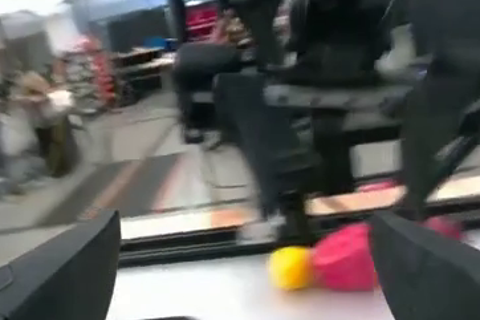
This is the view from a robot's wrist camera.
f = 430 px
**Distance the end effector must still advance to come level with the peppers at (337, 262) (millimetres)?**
~343 millimetres

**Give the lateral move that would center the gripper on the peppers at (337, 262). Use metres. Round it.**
Right 0.14 metres

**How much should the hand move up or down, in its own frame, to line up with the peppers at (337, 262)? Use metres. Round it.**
Down 0.24 metres

